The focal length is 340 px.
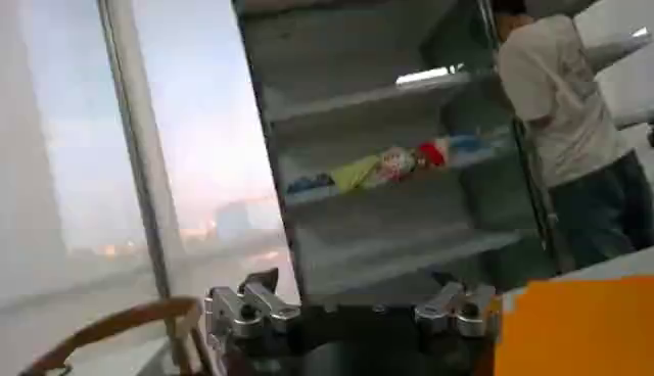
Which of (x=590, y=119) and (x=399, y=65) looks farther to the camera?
(x=399, y=65)

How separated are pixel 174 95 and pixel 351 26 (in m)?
0.998

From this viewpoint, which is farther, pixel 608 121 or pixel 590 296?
pixel 608 121

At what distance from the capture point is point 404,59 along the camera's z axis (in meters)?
1.777

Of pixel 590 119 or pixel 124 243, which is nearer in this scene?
pixel 590 119

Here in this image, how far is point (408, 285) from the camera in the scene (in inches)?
64.69

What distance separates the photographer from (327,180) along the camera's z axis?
1.347m

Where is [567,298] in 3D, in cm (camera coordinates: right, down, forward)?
(38.3, 17.0, 53.4)

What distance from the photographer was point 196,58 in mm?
1825

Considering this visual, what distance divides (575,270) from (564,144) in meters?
0.478

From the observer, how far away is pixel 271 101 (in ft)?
5.552

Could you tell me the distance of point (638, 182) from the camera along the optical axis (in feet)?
3.981

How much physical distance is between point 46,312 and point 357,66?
6.622ft

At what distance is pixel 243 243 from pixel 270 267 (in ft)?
0.622

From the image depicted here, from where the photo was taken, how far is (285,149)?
1.673m

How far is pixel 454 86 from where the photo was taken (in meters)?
1.437

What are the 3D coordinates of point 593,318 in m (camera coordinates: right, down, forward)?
(0.363, 0.173, 0.458)
